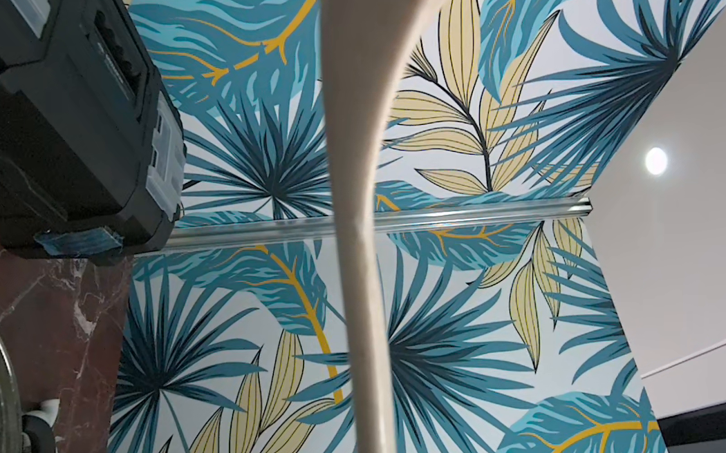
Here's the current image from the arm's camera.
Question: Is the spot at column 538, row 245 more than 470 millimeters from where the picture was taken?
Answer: yes

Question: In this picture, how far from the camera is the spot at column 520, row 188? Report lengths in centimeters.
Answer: 96.1 centimeters

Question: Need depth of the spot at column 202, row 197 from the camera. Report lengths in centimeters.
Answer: 87.9 centimeters

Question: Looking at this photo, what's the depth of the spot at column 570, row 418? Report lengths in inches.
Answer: 32.2 inches

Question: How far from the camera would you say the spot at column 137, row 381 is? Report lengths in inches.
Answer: 34.1 inches

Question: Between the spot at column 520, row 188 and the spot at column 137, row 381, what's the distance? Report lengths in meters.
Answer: 0.819 meters

